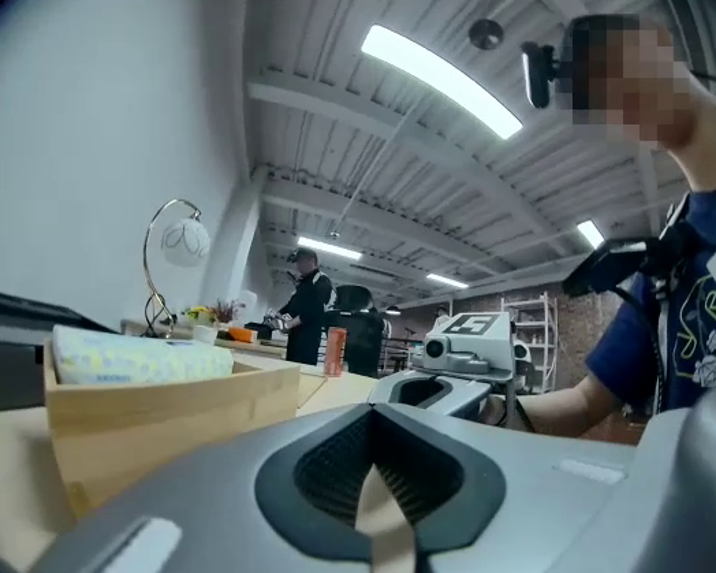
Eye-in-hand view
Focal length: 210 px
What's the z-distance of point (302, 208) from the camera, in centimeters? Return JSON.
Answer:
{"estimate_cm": 292.4}
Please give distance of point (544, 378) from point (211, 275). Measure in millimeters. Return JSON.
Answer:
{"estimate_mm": 5049}
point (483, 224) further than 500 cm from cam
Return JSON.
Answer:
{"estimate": false}
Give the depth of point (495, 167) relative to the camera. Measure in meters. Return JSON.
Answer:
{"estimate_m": 1.994}
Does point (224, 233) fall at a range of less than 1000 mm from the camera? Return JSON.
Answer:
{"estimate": false}
